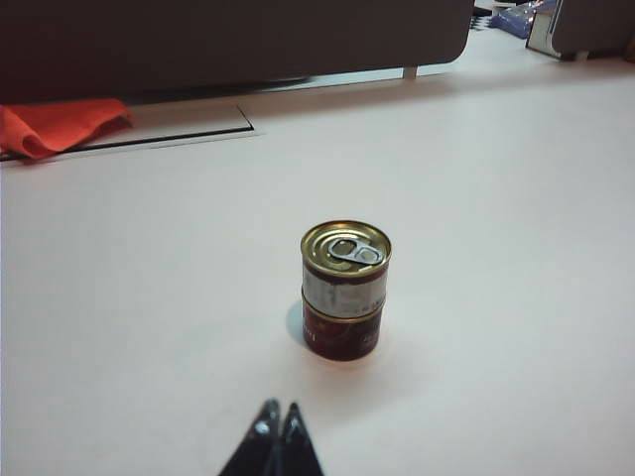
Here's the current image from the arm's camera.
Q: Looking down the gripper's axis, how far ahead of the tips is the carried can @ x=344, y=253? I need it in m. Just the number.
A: 0.159
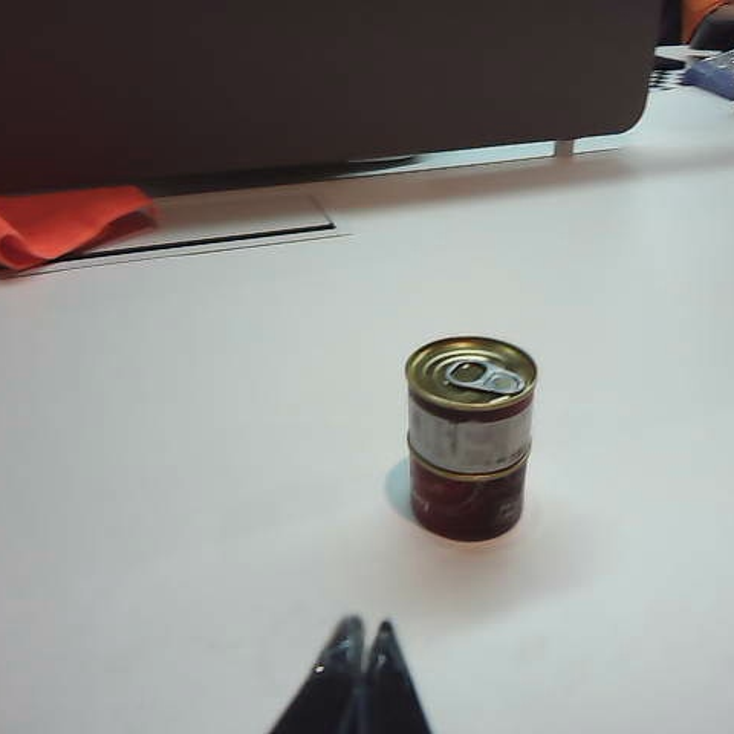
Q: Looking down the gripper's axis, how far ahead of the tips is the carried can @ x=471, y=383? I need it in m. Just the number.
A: 0.173
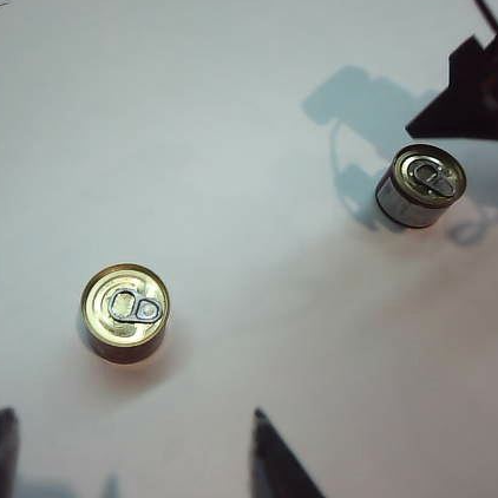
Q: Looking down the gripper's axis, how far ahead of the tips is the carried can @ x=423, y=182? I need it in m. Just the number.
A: 0.294
